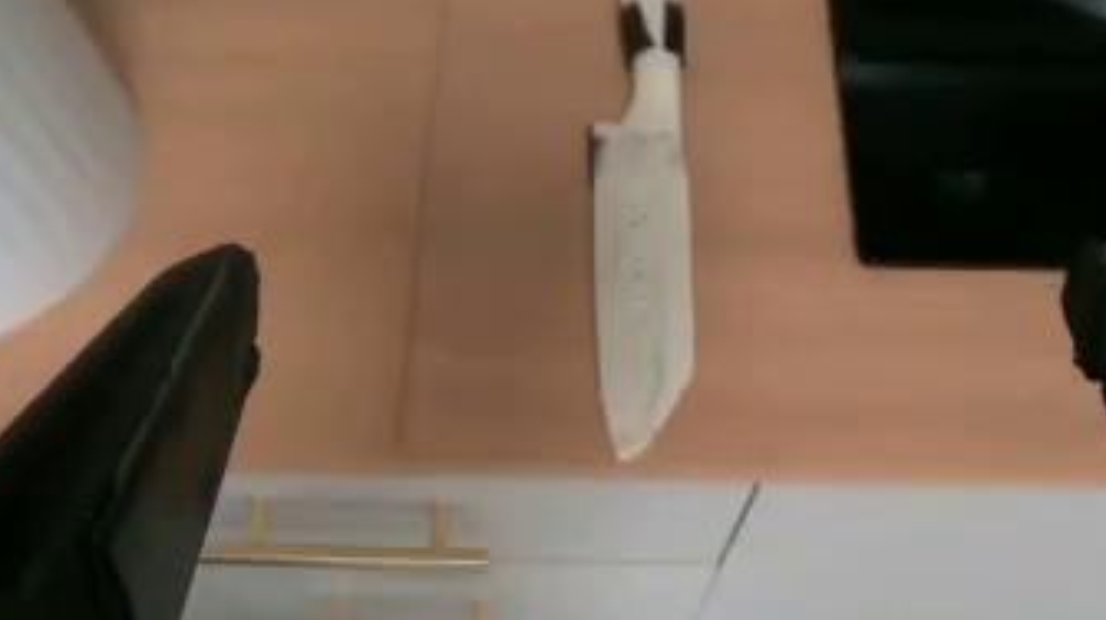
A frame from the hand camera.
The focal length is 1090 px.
**Confirm or deny: the blade @ x=642, y=183 is wider than 20 millimetres.**
Yep

**In this picture, how far from the camera is the blade @ x=642, y=183 in millimeters?**
492 millimetres

**Judging from the image, how far is the blade @ x=642, y=183 from the gold handle @ x=430, y=558 in millimeters?**
229 millimetres

**Find the distance between the gold handle @ x=430, y=558 and the camera. Answer in millimeters.**
567 millimetres

